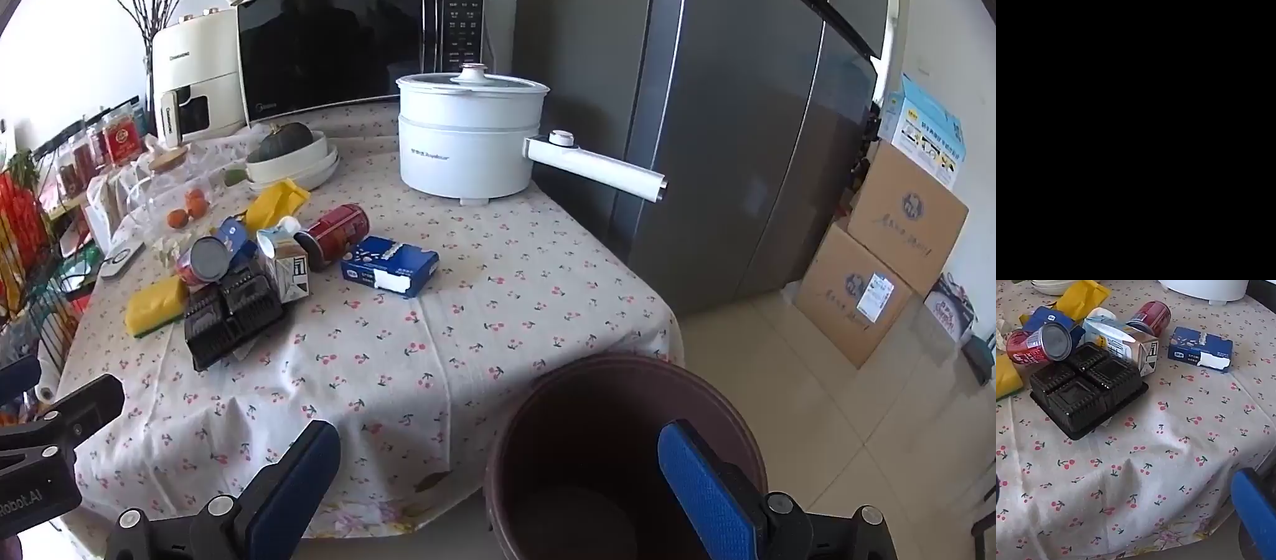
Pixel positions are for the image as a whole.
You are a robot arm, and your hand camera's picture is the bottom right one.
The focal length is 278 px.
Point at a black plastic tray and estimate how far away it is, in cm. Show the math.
Position in the image: (1088, 388)
Edge pixels: (1046, 414), (1123, 359)
Apparent size = sqrt((1123 - 1046)^2 + (414 - 359)^2) = 95 px
Physical size: about 11.0 cm
Distance = focal length * physical size / apparent size = 278 * 11.0 / 95 = 32.2 cm
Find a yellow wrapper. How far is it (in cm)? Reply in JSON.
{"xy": [1084, 296], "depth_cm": 43.8}
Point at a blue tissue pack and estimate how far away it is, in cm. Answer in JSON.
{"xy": [1200, 348], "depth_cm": 36.6}
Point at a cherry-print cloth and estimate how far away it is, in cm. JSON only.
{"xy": [1126, 451], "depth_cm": 29.4}
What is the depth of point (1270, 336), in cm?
44.8
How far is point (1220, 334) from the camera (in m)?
0.445
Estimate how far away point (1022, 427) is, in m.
0.317
